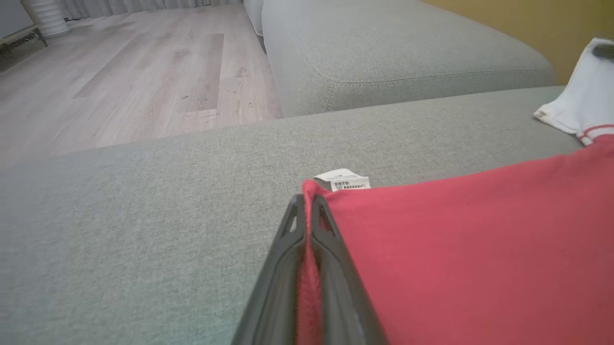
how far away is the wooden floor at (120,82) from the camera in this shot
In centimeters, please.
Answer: Around 120.5 cm.
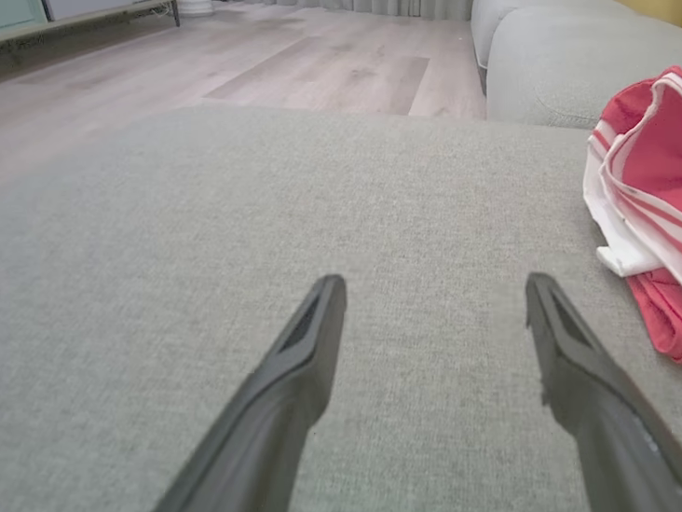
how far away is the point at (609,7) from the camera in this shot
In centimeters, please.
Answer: Around 128.0 cm.
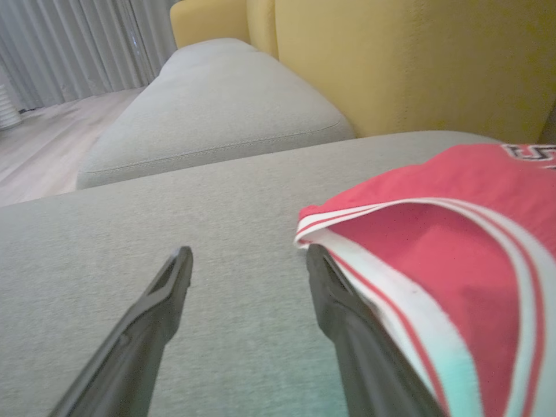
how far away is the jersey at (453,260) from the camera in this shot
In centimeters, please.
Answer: Around 13.6 cm.
